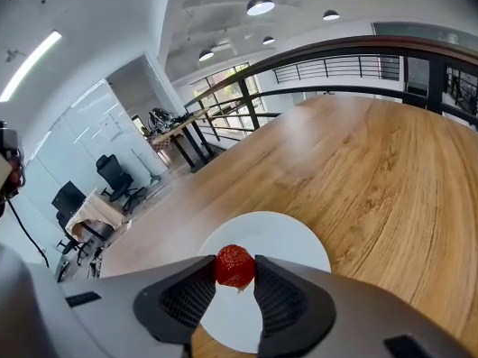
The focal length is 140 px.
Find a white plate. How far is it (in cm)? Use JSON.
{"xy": [284, 235], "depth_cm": 15.1}
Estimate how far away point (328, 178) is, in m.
0.18
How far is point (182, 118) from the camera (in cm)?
148.4
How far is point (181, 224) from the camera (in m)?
0.25
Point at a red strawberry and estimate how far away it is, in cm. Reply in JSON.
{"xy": [234, 266], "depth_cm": 8.5}
